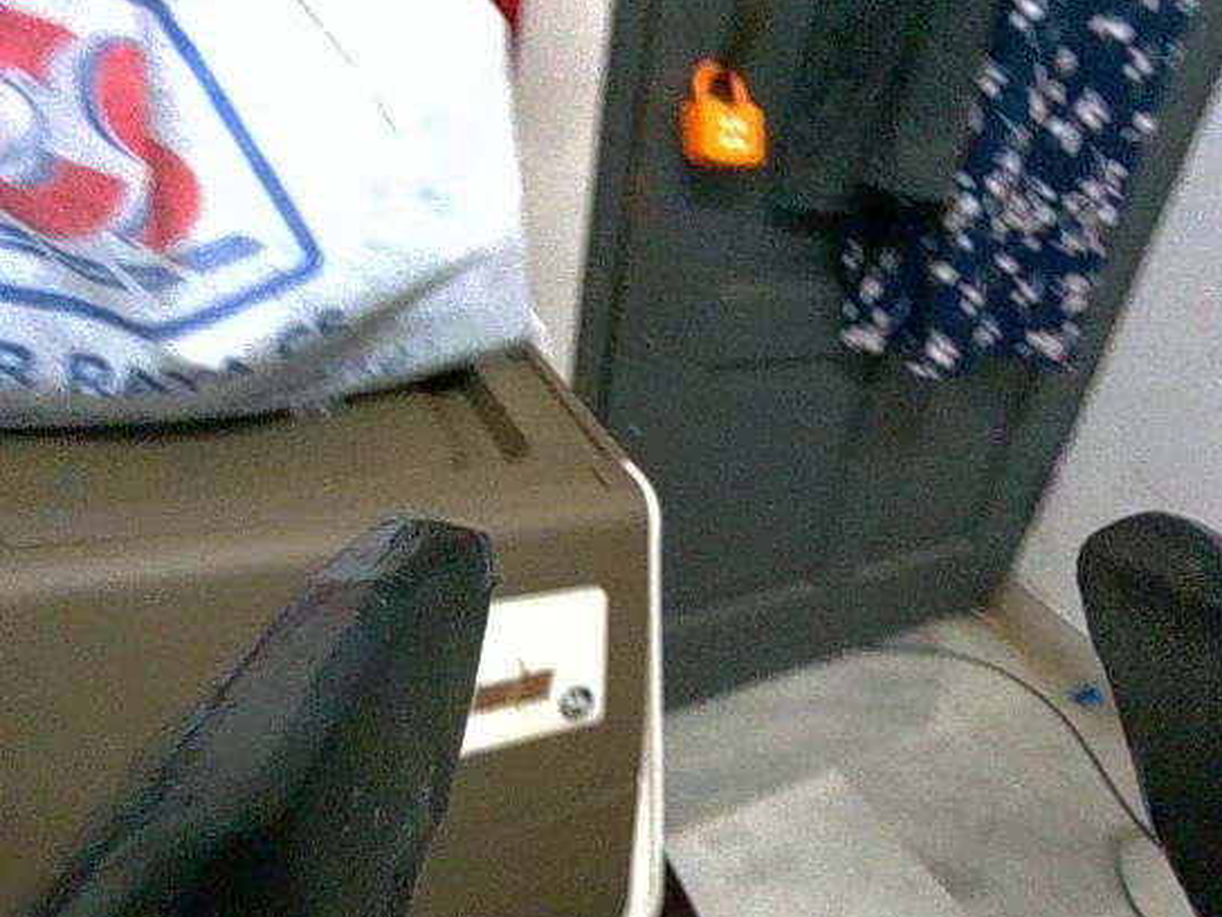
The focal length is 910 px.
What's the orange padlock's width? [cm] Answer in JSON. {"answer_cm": 6.6}
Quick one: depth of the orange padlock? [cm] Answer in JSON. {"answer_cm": 72.2}
